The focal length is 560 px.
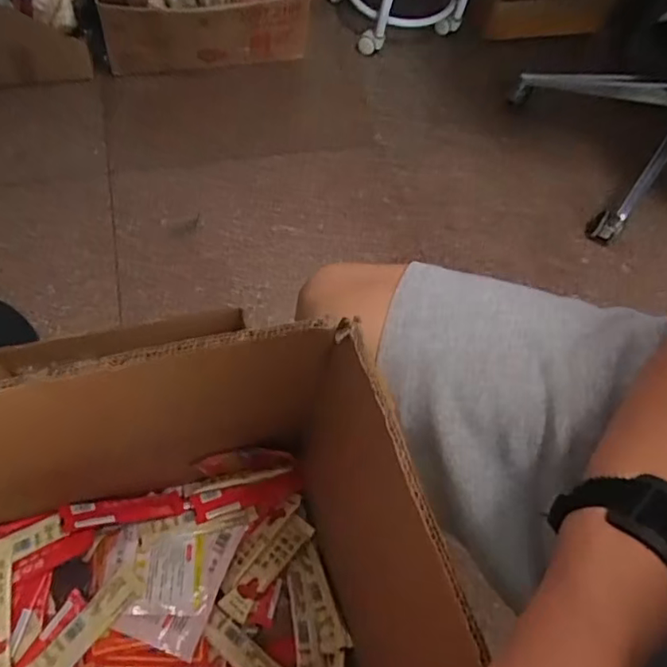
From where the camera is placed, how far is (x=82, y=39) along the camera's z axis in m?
1.190

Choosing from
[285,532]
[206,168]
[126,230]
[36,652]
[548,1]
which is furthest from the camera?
[548,1]

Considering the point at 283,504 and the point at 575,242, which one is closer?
the point at 283,504

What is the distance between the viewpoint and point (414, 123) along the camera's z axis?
142.6cm

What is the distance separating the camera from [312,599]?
640 millimetres

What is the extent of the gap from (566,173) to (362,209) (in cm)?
51.8

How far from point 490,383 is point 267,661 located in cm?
42.0

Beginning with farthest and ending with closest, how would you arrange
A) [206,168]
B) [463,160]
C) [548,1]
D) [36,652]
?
1. [548,1]
2. [463,160]
3. [206,168]
4. [36,652]

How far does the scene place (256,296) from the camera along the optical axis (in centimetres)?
109.0

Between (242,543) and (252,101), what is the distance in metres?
1.123

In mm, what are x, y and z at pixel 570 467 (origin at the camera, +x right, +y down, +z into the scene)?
(154, 87, 394)

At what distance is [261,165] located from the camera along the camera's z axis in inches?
49.83

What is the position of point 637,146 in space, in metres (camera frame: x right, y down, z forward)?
(0.687, -0.429, 1.336)

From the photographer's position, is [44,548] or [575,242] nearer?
[44,548]

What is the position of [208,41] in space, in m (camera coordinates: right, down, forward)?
(-0.304, -0.710, 1.308)

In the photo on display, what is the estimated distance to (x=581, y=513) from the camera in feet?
0.985

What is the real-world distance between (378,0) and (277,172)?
925 millimetres

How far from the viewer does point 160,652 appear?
58.6 centimetres

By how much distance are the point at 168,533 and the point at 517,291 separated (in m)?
0.464

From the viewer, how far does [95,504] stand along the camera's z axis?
0.612 m

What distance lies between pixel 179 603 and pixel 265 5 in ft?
4.104

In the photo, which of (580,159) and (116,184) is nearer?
(116,184)

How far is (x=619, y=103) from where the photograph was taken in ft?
4.406
